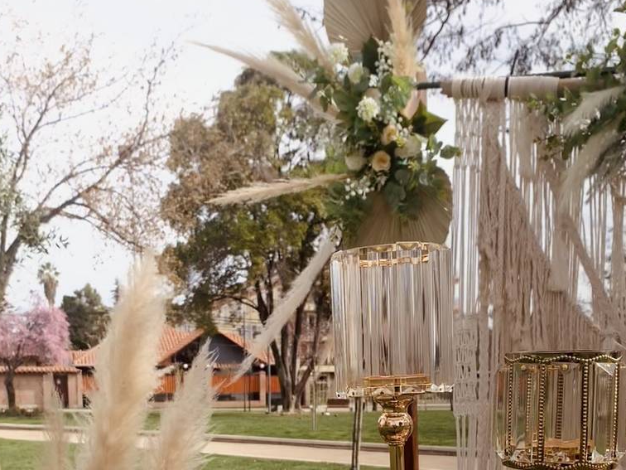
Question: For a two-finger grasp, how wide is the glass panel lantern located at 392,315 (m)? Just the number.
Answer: 0.21

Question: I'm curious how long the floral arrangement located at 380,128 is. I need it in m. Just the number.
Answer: 0.44

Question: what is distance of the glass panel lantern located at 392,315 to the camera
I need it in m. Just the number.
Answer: 2.40

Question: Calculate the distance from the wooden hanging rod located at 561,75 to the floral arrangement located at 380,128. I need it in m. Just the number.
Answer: 0.45

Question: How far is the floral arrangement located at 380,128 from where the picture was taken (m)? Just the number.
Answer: 3.24

